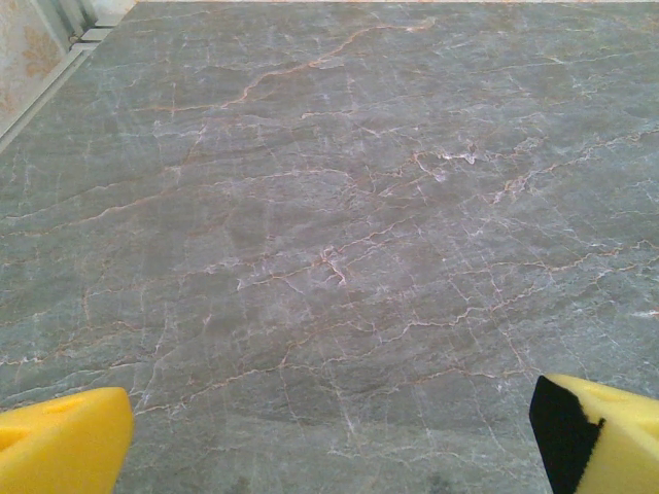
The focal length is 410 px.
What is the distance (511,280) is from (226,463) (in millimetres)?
143

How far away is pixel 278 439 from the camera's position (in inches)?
5.88

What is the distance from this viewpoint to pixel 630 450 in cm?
6.5

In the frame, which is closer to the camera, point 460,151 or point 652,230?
point 652,230

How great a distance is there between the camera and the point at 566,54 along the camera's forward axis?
304 millimetres

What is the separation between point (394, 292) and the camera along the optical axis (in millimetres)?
185

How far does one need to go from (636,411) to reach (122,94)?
0.338 m

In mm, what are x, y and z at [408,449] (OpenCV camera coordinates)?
(30, 73, 146)

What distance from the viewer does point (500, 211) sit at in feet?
0.695

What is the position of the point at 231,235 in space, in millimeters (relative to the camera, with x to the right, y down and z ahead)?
(-48, -7, 210)

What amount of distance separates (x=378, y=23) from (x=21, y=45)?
331mm

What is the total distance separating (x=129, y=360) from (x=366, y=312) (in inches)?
4.08

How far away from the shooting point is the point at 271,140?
0.842 ft

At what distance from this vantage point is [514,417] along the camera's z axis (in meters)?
0.150

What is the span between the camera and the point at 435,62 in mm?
305

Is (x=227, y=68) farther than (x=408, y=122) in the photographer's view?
Yes

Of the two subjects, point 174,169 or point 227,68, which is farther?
point 227,68

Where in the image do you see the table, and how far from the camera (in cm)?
(330, 205), 22.0 cm
